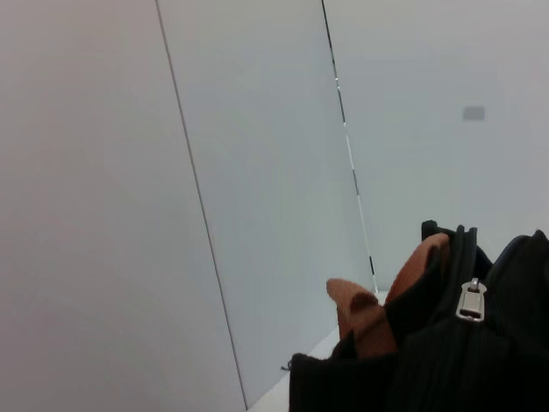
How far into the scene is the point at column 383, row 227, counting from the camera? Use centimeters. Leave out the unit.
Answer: 95.6
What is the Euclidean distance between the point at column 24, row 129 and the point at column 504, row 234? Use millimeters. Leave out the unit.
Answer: 727
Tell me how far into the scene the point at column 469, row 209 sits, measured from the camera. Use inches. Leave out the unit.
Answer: 34.7
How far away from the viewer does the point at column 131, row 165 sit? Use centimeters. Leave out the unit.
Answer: 49.4
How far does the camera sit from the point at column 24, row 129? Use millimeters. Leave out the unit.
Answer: 403
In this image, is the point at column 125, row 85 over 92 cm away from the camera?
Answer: No
